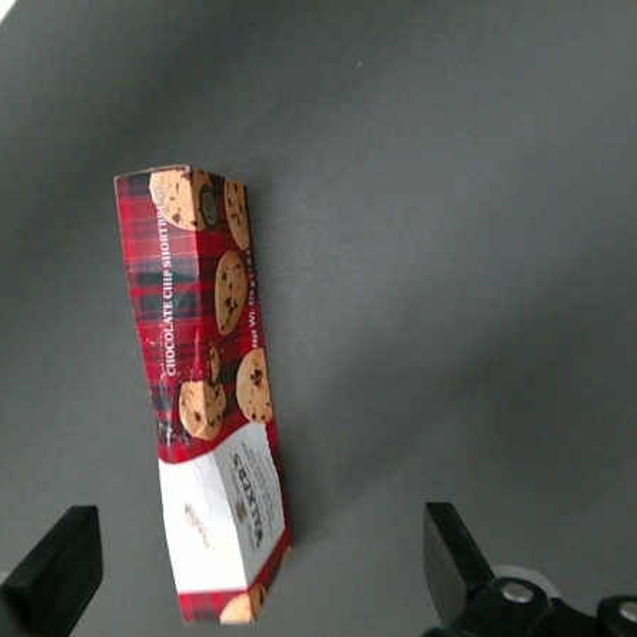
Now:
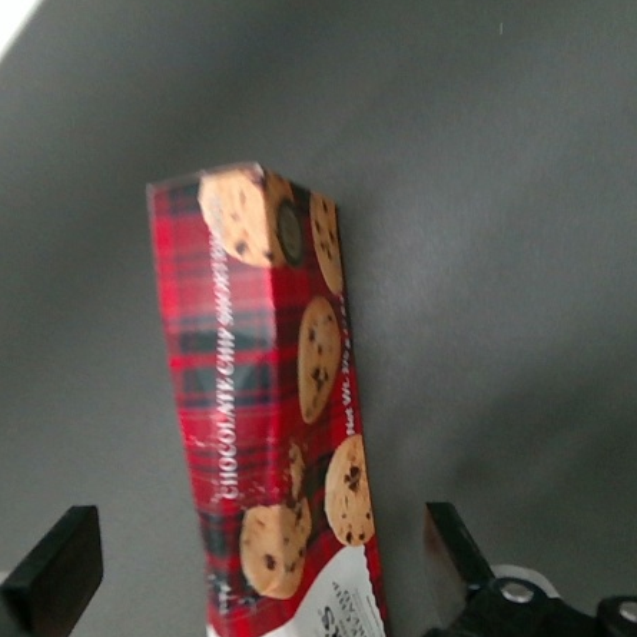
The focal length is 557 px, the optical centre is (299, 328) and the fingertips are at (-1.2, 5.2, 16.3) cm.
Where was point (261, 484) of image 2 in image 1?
[191, 368]
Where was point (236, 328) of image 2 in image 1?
[174, 270]
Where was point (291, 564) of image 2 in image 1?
[211, 421]
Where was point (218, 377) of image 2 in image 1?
[164, 301]
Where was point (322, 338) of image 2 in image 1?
[232, 279]
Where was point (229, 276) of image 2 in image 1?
[169, 237]
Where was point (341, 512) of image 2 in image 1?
[248, 399]
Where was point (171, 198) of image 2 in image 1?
[129, 185]
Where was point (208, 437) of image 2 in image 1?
[157, 338]
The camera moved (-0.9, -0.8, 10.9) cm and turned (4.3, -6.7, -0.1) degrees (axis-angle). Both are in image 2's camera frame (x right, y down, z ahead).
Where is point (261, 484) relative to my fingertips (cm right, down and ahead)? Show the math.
In image 1: (191, 368)
Lens distortion: small
Without the rotation = (191, 368) rotated by (-4.3, 6.7, 0.1) degrees = (257, 409)
Parallax in y = 409 - 484 = -75 px
Pixels from centre = 409 - 328 = 81 px
Depth = (focal length * move down - pixels from centre * move ahead) / parallax = (557 * (-0.8) - 81 * 10.9) / (-75) = (-445.6 - 882.9) / (-75) = -1328.5 / (-75) = 17.7 cm
Right of the camera = (x - centre x) * depth / focal length = (261 - 299) * 17.7 / 557 = -1.2 cm
Down from the camera = (y - centre y) * depth / focal length = (484 - 328) * 17.7 / 557 = 5.0 cm
From the fingertips = (right, down, depth) - fingertips = (-1.2, 5.0, 17.7) - (-1.2, 5.2, 16.3) = (0.0, -0.2, 1.4) cm
Between the fingers? maybe
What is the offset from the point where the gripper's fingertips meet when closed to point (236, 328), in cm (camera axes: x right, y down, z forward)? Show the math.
In image 1: (174, 270)
Lens distortion: small
Without the rotation = (174, 270) rotated by (-4.3, 6.7, 0.1) degrees = (241, 313)
Parallax in y = 313 - 328 = -15 px
Pixels from centre = 313 - 328 = -15 px
Depth = (focal length * move down - pixels from centre * move ahead) / parallax = (557 * (-0.8) - (-15) * 10.9) / (-15) = (-445.6 - (-163.5)) / (-15) = -282.1 / (-15) = 18.8 cm
Right of the camera = (x - centre x) * depth / focal length = (236 - 299) * 18.8 / 557 = -2.1 cm
Down from the camera = (y - centre y) * depth / focal length = (328 - 328) * 18.8 / 557 = 0.0 cm
From the fingertips = (right, down, depth) - fingertips = (-2.1, 0.0, 18.8) - (-1.2, 5.2, 16.3) = (-0.9, -5.2, 2.5) cm
Between the fingers? no
